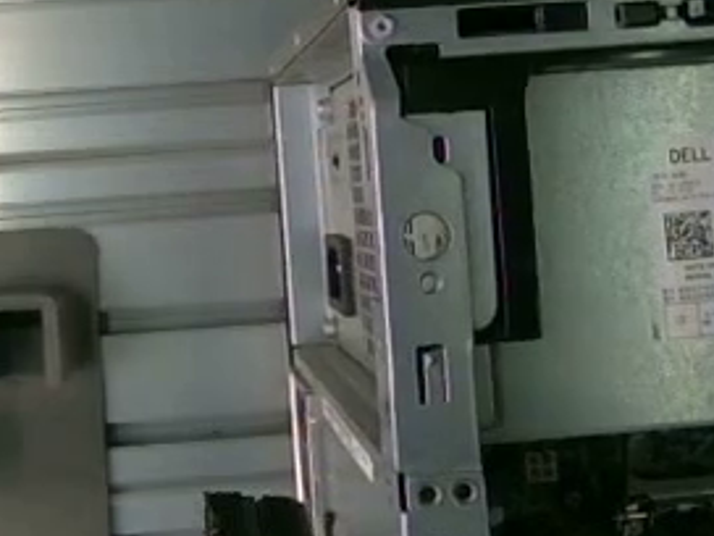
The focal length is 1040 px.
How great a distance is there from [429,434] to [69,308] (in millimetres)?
175

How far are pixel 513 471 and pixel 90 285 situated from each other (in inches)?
6.21

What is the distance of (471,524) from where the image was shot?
212mm

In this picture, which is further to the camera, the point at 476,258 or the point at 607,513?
the point at 607,513

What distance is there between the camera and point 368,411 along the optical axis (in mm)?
263

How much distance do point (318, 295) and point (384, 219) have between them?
0.539 feet

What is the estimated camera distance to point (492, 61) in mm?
212

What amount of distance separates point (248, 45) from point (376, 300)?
182 mm

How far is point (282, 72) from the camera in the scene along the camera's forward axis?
33.8 cm

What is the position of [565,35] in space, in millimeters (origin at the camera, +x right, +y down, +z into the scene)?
(42, -47, 214)

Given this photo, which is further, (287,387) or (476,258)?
(287,387)

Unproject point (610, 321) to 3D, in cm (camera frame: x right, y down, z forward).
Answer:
(5.2, 1.0, 23.0)

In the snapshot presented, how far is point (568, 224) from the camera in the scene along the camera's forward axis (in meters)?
0.226

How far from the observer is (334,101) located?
326 millimetres

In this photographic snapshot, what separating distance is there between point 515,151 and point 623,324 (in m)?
0.046

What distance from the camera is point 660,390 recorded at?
23.3 centimetres

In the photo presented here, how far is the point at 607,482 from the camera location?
1.246 ft

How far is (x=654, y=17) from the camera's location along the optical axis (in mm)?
216

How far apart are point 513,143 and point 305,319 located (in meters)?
0.169

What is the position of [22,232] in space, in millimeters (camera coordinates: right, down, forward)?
(-118, -12, 355)
